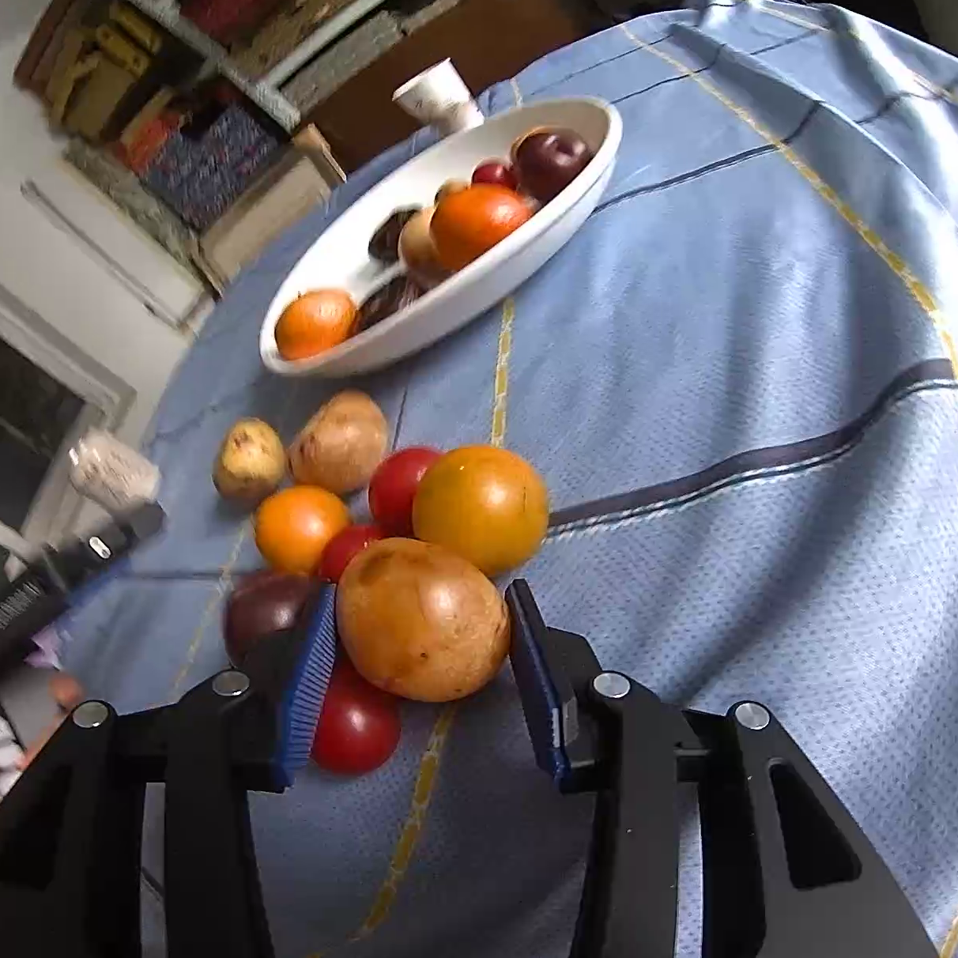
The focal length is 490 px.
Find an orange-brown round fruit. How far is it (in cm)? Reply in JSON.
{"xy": [422, 624], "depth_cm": 9.7}
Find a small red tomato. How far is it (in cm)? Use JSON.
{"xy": [391, 488], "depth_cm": 15.5}
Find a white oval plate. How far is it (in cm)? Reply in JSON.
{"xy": [339, 260], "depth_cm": 34.8}
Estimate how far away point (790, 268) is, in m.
0.12
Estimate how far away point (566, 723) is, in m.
0.07
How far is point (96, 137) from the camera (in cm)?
113.2
